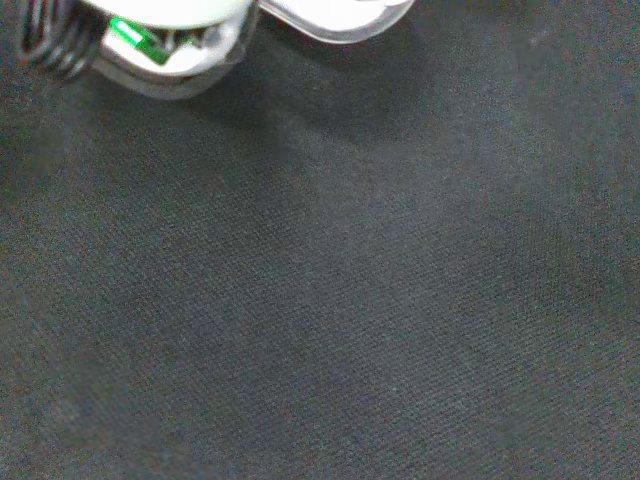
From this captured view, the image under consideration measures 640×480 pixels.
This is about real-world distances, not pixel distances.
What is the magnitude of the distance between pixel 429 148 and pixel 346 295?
38 mm

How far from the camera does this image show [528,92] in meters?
0.137

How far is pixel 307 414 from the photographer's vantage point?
103 mm

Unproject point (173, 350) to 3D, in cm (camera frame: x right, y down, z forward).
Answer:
(-2.5, 1.8, 10.3)

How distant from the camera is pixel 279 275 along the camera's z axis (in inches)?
4.37

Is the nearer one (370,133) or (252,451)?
(252,451)

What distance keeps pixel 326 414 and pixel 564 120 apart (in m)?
0.084

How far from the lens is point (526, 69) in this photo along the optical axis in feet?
0.458

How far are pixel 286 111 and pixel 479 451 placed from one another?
0.074m

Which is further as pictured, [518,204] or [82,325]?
[518,204]

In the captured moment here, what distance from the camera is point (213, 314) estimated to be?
0.349 ft

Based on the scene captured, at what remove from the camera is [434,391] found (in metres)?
0.109

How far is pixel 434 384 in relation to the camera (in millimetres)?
109

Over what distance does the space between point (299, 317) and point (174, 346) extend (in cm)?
2.2

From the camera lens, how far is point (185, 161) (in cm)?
11.6

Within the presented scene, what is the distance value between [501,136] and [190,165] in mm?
66

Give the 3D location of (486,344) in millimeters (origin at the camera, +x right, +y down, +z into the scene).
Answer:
(30, 19, 114)

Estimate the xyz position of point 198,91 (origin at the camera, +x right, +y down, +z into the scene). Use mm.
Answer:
(-25, -30, 121)

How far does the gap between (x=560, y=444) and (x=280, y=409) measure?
0.050 metres

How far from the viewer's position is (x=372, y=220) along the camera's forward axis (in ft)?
0.389
